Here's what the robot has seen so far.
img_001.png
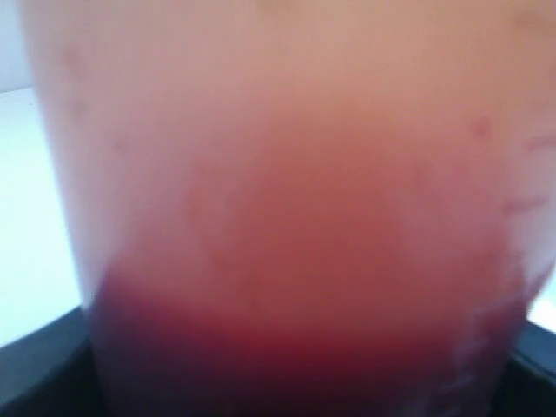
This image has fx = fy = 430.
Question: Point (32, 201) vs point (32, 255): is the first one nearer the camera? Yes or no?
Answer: no

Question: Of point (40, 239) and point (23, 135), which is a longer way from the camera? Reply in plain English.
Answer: Point (23, 135), it's more distant.

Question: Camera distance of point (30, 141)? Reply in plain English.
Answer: Close to 0.250 m.

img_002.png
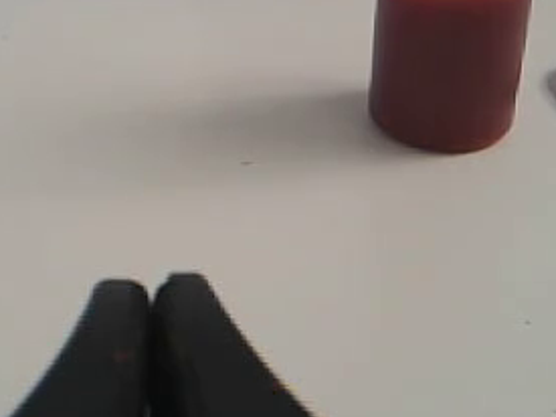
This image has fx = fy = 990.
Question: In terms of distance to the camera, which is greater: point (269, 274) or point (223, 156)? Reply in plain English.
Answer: Point (223, 156) is the farther one.

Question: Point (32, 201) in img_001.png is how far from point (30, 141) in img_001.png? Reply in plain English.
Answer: 0.064 m or so.

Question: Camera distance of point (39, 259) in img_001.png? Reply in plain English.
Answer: It's roughly 0.171 m from the lens.

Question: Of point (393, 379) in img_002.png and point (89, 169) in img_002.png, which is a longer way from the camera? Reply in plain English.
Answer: The farther one is point (89, 169) in img_002.png.

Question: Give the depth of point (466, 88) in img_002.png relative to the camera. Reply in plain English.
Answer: The depth is 0.462 m.

